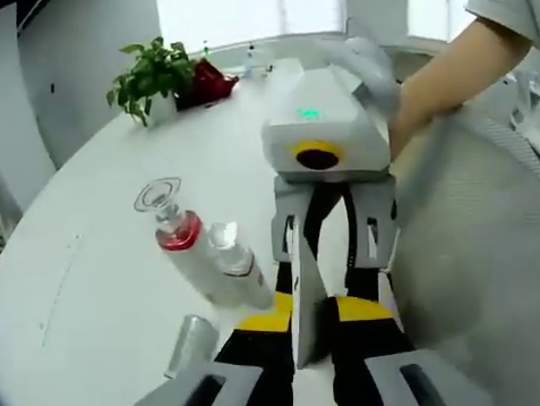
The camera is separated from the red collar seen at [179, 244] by 19.1 centimeters.
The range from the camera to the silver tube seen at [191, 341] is 21.9 centimeters.
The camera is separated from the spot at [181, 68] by 75.1 centimeters.
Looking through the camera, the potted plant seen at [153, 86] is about 71.9 centimeters away.
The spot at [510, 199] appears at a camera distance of 13.7 centimeters.
